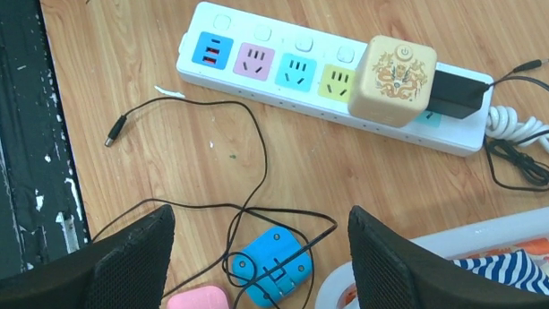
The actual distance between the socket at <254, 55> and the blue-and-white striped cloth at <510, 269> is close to 28 centimetres.
